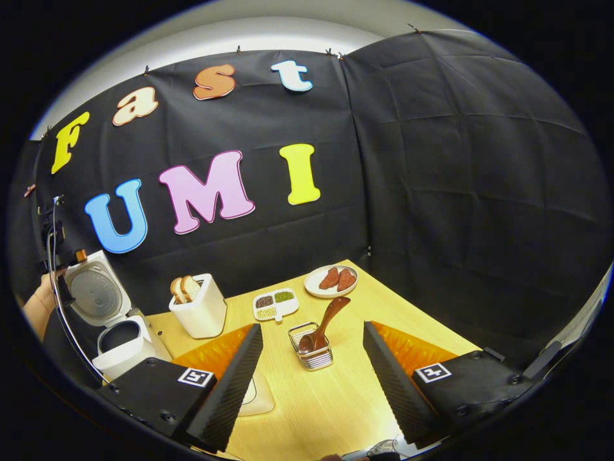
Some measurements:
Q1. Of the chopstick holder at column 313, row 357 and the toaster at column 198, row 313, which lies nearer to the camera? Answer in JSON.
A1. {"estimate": "chopstick holder"}

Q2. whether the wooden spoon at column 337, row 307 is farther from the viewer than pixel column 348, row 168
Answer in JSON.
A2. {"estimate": false}

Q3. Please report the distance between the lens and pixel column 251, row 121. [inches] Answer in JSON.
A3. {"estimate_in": 29.1}

